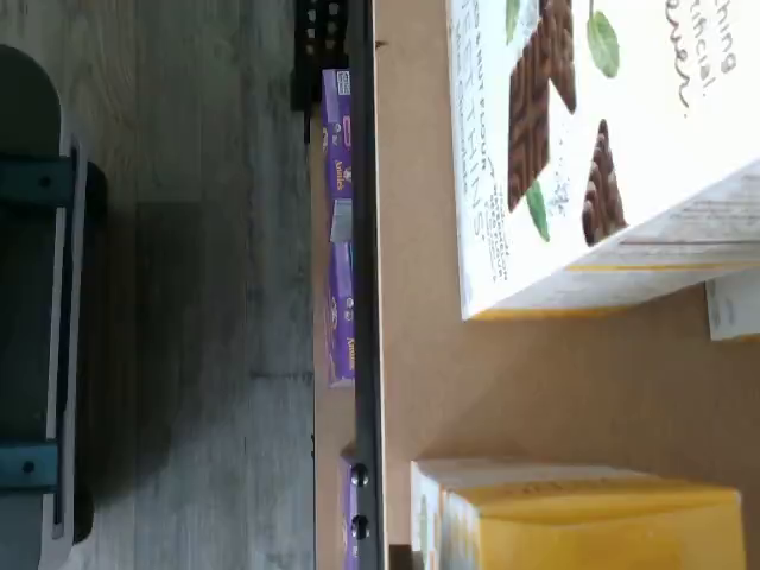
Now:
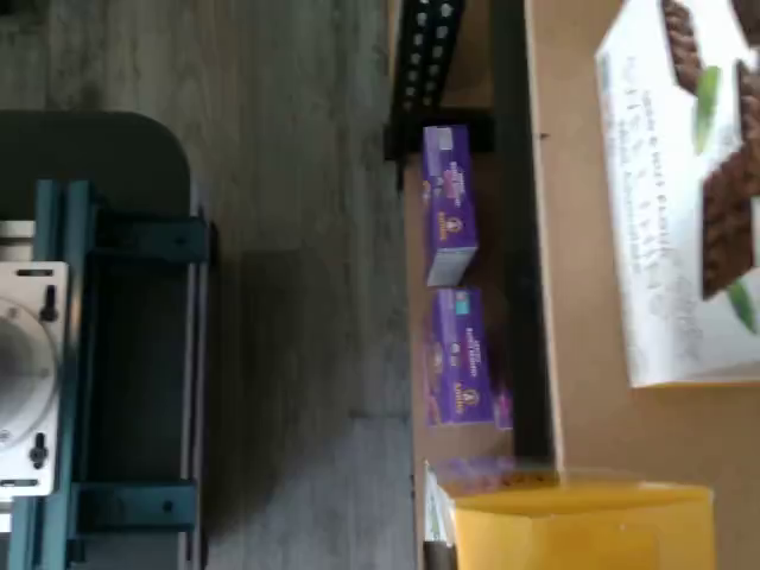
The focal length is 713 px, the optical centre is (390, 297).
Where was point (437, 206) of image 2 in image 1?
[334, 154]
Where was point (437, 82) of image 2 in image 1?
[338, 23]
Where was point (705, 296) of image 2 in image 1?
[511, 205]
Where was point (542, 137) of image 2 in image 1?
[378, 45]
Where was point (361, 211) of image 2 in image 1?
[266, 163]
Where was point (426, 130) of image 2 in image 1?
[325, 73]
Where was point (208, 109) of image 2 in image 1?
[100, 49]
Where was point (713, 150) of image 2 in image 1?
[520, 34]
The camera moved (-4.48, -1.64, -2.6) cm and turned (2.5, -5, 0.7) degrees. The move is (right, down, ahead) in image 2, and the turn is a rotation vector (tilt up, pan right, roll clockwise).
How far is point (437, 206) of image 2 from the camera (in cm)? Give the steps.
Same point in image 1: (334, 154)
Lens distortion: small
Corrected for the turn = (334, 154) rotated by (-2.5, 5, -0.7) degrees = (395, 187)
Parallax in x = 395 - 437 = -42 px
Pixels from centre = 395 - 390 = 5 px
Depth = (focal length * move right - pixels from centre * move ahead) / parallax = (713 * (-4.48) - 5 * (-2.6)) / (-42) = (-3194.24 - (-13)) / (-42) = -3181.24 / (-42) = 75.7 cm
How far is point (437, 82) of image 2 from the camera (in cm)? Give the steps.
Same point in image 1: (338, 23)
Lens distortion: small
Corrected for the turn = (338, 23) rotated by (-2.5, 5, -0.7) degrees = (398, 59)
Parallax in x = 398 - 437 = -39 px
Pixels from centre = 398 - 390 = 8 px
Depth = (focal length * move right - pixels from centre * move ahead) / parallax = (713 * (-4.48) - 8 * (-2.6)) / (-39) = (-3194.24 - (-20.8)) / (-39) = -3173.44 / (-39) = 81.4 cm
